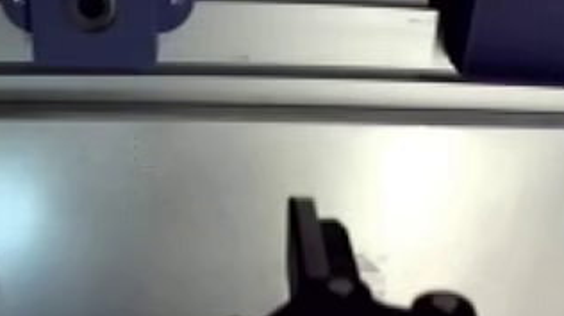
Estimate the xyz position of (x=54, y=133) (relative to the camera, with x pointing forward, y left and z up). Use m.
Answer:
(0.428, 0.148, 0.016)

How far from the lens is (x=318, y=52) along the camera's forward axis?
0.43 meters

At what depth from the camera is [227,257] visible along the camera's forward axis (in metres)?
0.49

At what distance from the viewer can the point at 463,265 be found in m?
0.51

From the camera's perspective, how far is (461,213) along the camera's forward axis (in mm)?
489

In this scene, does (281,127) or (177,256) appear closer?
(281,127)

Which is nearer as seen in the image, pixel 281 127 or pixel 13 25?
pixel 13 25

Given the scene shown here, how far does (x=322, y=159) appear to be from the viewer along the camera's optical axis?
0.46 meters

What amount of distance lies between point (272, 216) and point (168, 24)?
15.5cm

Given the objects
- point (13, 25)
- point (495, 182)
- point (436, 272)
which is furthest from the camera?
point (436, 272)

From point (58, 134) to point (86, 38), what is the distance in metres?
0.08

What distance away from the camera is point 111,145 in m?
0.44

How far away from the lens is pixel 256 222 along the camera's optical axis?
0.48 meters

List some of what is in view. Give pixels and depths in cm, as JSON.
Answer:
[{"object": "housing", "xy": [90, 0], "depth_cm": 38.0}, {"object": "dark tray", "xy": [489, 22], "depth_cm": 42.1}]

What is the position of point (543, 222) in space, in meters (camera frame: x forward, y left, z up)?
(0.501, -0.202, -0.050)

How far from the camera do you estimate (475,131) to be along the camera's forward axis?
0.46 meters

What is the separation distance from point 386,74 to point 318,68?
4.6 cm

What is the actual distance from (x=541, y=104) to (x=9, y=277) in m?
0.41
